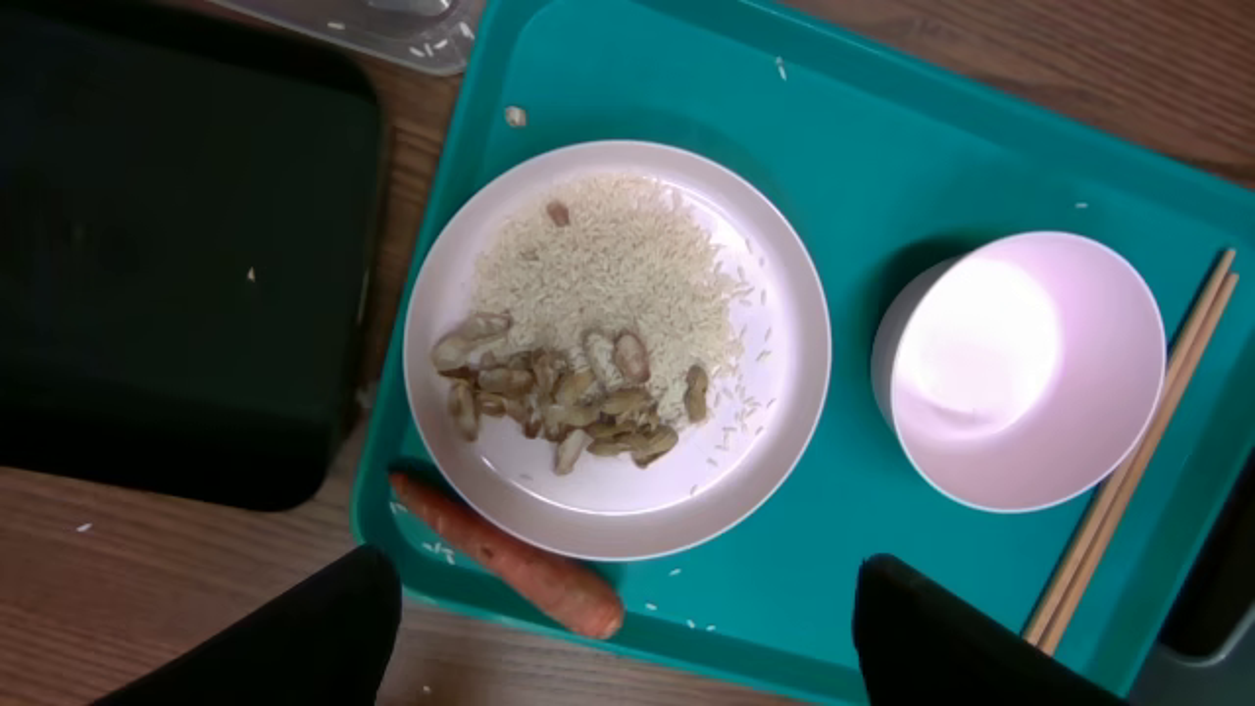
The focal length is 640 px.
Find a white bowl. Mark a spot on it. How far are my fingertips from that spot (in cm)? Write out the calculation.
Where the fingertips would meet: at (622, 581), depth ≈ 9.5 cm
White bowl: at (1022, 346), depth ≈ 30.3 cm
Ahead = object depth - fingertip depth = 30.3 - 9.5 = 20.8 cm
Right of the fingertips ≈ 19.0 cm
Down from the fingertips ≈ -3.8 cm
Distance = sqrt(ahead^2 + right^2 + down^2) = sqrt(20.8^2 + 19.0^2 + (-3.8)^2) = 28.4 cm
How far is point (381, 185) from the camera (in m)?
0.276
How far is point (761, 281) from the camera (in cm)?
29.2
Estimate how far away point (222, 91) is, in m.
0.264
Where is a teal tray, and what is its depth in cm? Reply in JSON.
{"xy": [908, 165], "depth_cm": 29.2}
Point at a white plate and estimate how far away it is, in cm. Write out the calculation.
Location: (612, 512)
Edges: (404, 351), (830, 351)
Span in the image = 830 - 404 = 426 px
Physical span ≈ 18.7 cm
Distance = focal length * physical span / span in the image = 640 * 18.7 / 426 = 28.1 cm
